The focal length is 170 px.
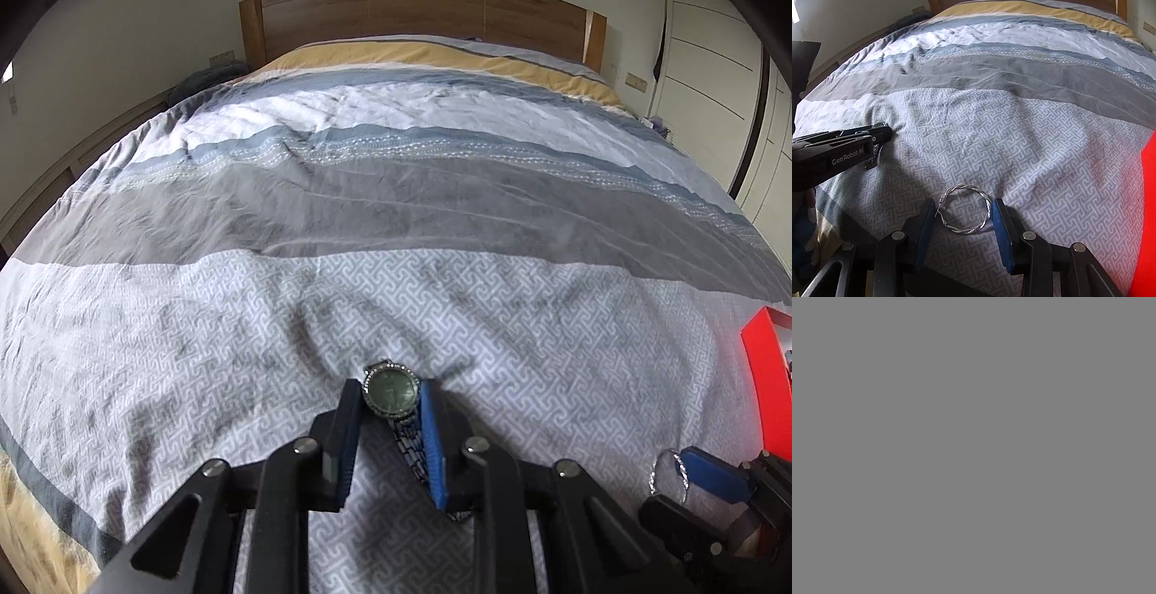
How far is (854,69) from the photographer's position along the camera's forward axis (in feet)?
1.63

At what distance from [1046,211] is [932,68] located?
0.29 meters

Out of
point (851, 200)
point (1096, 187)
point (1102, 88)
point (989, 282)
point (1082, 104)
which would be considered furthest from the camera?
point (1102, 88)

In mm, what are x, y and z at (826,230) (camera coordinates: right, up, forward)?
(-146, -79, 108)

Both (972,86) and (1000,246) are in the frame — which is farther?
(972,86)

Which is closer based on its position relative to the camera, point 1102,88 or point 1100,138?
point 1100,138

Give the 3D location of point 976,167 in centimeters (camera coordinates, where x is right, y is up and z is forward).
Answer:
(0.2, -1.5, 13.4)

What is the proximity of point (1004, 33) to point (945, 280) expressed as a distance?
22.49 inches

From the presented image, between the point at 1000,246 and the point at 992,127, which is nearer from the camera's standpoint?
the point at 1000,246

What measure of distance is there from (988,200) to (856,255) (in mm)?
89

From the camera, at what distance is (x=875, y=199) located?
4.90 inches

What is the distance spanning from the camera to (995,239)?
0.10 metres

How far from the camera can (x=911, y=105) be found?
0.673 ft

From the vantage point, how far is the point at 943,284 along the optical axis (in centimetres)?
8.0

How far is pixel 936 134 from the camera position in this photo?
0.16 meters

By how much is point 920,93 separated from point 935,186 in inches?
5.68

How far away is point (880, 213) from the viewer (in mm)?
116

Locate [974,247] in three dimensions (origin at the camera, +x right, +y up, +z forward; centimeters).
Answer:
(0.1, -6.1, 9.5)

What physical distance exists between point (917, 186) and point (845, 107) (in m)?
0.28

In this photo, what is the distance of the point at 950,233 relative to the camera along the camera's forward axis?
103 millimetres

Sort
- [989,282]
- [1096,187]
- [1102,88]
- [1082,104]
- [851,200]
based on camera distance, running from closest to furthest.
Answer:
[989,282]
[1096,187]
[851,200]
[1082,104]
[1102,88]

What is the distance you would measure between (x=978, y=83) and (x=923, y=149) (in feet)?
0.37

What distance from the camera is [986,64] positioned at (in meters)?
0.26
